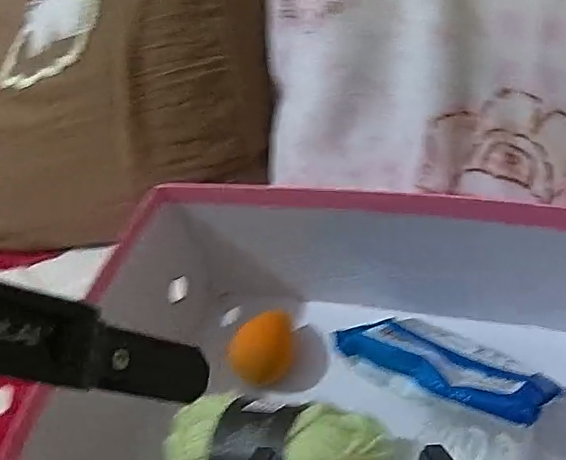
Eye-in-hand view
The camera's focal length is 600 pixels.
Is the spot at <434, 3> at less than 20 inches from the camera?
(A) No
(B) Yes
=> (B)
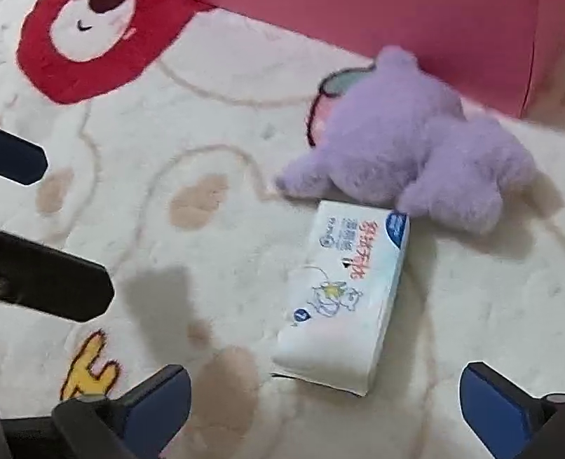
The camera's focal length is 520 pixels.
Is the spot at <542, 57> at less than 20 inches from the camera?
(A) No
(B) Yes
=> (B)
